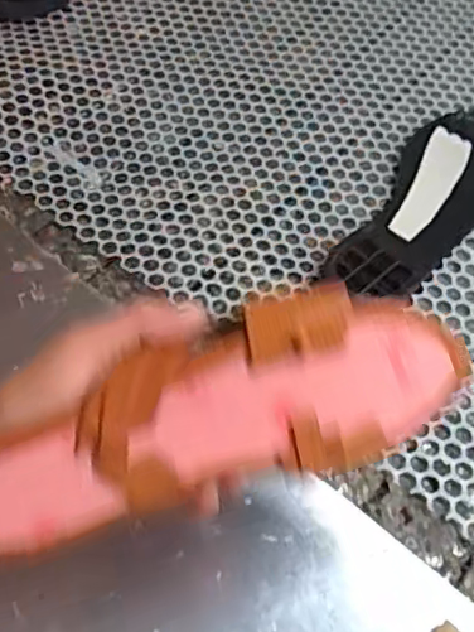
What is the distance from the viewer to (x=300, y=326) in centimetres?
30.9

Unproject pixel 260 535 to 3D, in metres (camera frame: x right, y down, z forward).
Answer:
(0.014, 0.131, 0.440)

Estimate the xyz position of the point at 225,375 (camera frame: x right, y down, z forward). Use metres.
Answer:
(-0.005, 0.025, 0.308)

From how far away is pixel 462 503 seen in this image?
47.4 cm

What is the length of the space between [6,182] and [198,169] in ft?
0.542

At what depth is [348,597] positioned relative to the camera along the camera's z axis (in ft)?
1.407

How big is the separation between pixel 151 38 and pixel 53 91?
136 mm

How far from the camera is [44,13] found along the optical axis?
0.715 meters

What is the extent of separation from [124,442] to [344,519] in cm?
19.5

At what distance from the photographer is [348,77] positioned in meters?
0.694

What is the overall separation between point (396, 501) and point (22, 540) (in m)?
0.254

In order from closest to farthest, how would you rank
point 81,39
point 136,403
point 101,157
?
point 136,403, point 101,157, point 81,39

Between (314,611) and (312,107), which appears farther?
(312,107)

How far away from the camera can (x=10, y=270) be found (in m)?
0.534

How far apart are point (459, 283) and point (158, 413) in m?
0.342

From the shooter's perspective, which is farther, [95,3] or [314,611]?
[95,3]

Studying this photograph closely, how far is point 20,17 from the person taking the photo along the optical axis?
2.330ft

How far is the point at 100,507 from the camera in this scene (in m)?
0.319

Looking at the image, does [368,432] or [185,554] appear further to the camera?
[185,554]

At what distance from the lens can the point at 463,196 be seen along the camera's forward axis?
602 mm

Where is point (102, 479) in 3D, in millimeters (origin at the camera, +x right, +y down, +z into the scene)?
(-58, 70, 315)

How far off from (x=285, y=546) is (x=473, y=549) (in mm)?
124

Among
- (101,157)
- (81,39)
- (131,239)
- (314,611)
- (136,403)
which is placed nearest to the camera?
(136,403)
